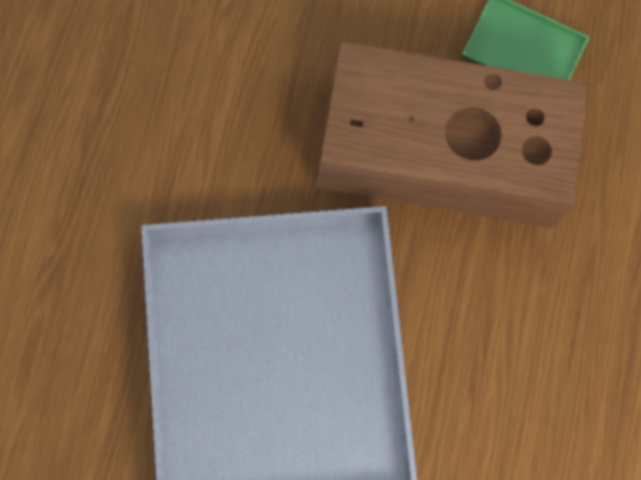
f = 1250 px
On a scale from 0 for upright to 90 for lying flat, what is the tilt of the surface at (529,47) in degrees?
90°

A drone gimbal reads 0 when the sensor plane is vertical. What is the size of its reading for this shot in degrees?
76°

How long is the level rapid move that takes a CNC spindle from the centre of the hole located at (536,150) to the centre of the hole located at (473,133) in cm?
5.3 cm

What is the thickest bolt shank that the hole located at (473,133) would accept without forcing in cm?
4.6 cm

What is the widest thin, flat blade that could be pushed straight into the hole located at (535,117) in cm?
1.6 cm

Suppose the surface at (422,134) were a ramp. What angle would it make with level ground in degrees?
0°

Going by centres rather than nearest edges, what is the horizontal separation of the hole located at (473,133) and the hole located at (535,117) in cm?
5.4 cm

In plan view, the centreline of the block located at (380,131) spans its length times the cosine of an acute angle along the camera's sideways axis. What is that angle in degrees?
9°

